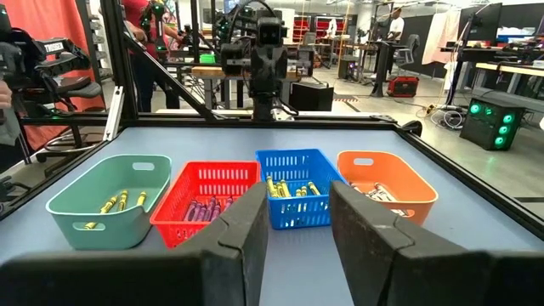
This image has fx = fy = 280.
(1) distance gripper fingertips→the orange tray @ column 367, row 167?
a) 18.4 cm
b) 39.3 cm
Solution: b
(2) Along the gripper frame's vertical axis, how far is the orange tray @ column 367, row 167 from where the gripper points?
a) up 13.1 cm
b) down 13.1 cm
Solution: b
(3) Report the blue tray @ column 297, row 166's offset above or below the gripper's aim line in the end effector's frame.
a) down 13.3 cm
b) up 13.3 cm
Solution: a
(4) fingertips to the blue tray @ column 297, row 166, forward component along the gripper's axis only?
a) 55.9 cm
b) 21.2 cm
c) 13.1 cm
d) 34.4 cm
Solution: d
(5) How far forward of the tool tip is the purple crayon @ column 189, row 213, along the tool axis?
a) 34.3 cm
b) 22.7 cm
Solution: b
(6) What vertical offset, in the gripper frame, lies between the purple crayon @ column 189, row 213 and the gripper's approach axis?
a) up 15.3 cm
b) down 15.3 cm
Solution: b
